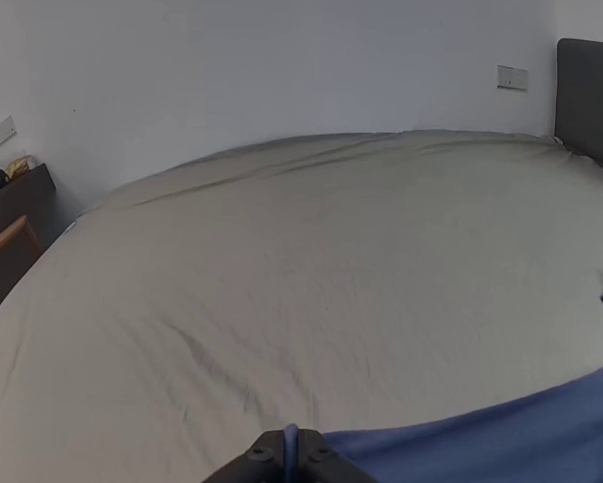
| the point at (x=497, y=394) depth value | 21.3 centimeters |
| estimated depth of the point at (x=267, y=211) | 60.1 centimeters |
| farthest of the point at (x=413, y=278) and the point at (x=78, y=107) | The point at (x=78, y=107) |
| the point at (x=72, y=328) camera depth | 37.8 centimeters |
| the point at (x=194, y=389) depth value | 26.6 centimeters |
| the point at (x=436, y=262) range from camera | 39.0 centimeters |
